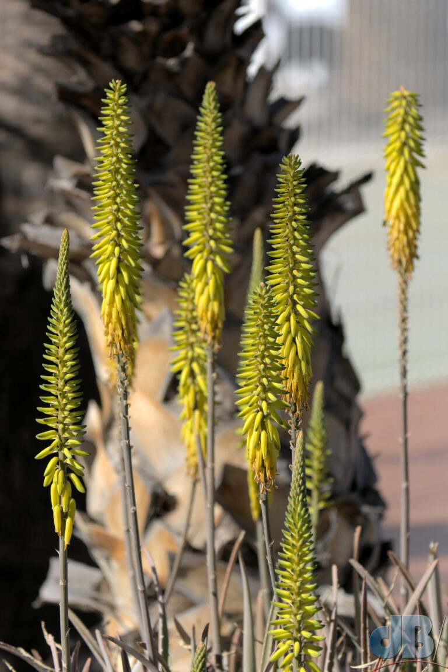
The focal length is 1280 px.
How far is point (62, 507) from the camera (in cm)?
131.2
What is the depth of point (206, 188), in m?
1.464
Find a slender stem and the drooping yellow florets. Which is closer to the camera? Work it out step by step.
Slender stem: pixel (403, 423), depth ≈ 156.0 cm
Drooping yellow florets: pixel (62, 401), depth ≈ 127.6 cm
Depths: 127.6 < 156.0
Closer: drooping yellow florets
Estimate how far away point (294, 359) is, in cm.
132.9
